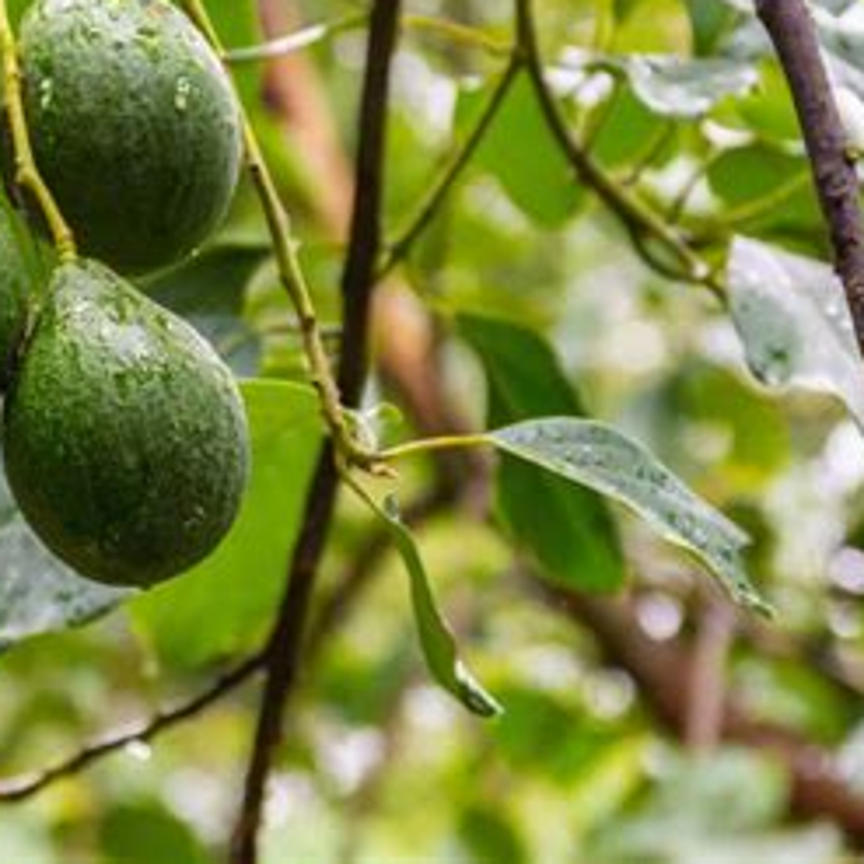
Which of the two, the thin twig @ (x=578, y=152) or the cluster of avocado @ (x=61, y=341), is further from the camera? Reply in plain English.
The thin twig, by depth.

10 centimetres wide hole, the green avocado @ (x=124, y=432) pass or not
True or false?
True

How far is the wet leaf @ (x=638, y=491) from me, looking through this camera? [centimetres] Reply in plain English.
Maybe 101.9 centimetres.

